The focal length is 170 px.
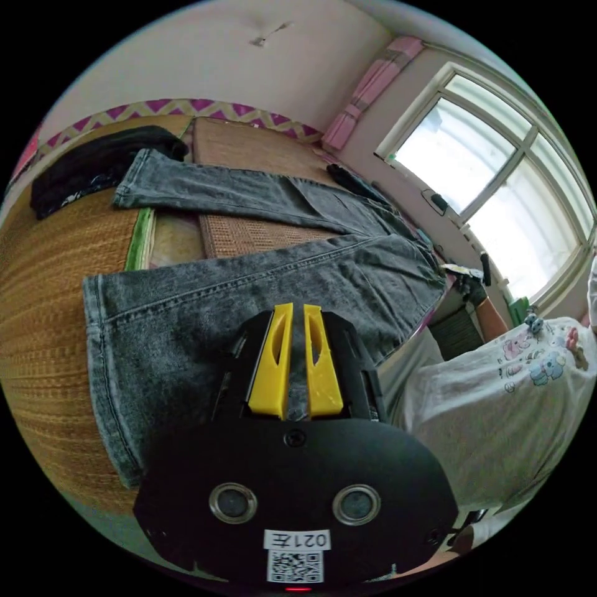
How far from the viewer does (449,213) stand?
41.10 inches

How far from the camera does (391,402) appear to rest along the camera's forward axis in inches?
14.99

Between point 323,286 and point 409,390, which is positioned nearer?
point 323,286

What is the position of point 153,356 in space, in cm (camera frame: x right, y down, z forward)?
(-12.3, 4.4, 11.0)

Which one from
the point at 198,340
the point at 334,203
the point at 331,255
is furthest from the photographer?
the point at 334,203

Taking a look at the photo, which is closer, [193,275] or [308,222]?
[193,275]

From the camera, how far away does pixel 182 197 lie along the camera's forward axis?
220 millimetres

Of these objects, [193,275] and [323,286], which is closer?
[193,275]

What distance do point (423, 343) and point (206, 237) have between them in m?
0.767

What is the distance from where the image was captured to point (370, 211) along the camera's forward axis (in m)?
0.633

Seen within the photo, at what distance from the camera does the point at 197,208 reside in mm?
232

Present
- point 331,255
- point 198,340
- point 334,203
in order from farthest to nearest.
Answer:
1. point 334,203
2. point 331,255
3. point 198,340

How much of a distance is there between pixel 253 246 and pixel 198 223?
0.345ft

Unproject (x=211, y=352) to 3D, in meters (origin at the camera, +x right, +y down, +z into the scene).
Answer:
(-0.084, 0.044, 0.144)

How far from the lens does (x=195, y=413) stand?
107mm

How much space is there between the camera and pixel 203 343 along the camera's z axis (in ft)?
0.469

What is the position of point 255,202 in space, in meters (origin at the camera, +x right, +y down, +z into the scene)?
(-0.094, -0.201, 0.310)

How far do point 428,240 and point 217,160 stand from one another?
131.0 cm

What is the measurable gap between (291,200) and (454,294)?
144.8 cm

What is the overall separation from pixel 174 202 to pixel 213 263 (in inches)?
5.97

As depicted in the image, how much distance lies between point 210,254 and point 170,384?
0.163m

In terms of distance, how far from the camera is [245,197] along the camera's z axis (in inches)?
11.93

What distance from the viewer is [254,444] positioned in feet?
0.148
